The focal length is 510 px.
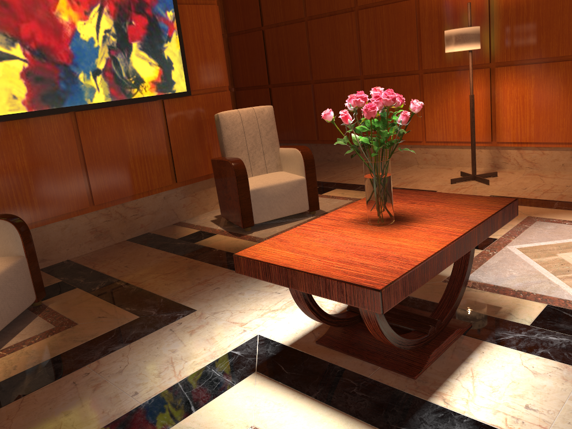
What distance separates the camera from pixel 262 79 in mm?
7335

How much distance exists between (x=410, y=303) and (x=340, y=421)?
3.18 feet

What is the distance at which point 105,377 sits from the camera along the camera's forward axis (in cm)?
233

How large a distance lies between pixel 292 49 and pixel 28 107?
13.1 feet

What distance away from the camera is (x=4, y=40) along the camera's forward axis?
136 inches

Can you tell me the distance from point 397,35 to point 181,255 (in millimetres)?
3602

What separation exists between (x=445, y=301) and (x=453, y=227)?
437 millimetres

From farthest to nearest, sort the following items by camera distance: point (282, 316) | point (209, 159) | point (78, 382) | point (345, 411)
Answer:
point (209, 159)
point (282, 316)
point (78, 382)
point (345, 411)

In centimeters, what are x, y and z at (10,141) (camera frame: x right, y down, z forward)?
(-195, -52, 362)

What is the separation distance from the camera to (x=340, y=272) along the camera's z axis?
1.80m

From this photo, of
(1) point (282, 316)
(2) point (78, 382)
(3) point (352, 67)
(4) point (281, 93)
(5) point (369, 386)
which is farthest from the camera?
(4) point (281, 93)

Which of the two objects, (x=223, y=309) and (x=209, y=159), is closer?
(x=223, y=309)

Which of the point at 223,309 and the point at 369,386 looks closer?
the point at 369,386

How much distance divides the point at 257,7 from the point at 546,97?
159 inches

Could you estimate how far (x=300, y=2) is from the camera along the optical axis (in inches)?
256

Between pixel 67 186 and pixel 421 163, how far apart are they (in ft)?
12.7

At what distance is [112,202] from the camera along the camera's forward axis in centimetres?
425

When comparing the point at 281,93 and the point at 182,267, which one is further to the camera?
the point at 281,93

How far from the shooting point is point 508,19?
485 centimetres

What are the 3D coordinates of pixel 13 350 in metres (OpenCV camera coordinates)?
(-1.41, 0.70, 2.68)

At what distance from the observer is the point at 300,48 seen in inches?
264

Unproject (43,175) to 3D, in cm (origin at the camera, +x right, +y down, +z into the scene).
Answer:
(-181, -29, 381)

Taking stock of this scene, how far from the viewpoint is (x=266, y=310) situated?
279 centimetres
